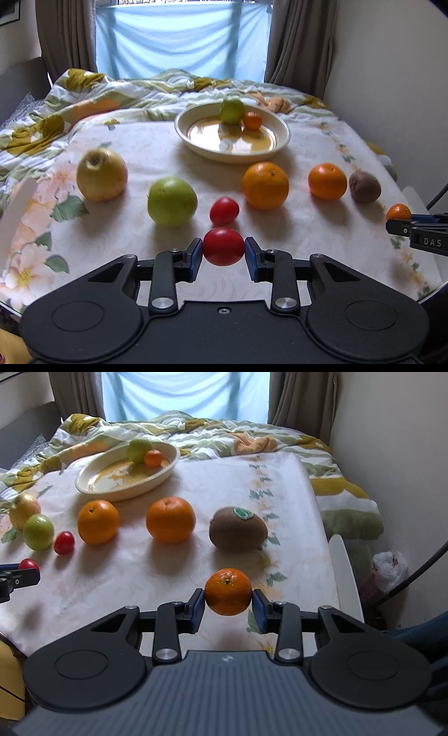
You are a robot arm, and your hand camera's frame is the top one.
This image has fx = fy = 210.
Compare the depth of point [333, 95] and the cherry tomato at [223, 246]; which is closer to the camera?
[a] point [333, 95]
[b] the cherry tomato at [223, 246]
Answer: b
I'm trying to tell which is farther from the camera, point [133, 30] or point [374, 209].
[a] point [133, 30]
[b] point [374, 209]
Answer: a
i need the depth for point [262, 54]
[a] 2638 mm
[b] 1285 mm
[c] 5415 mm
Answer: b
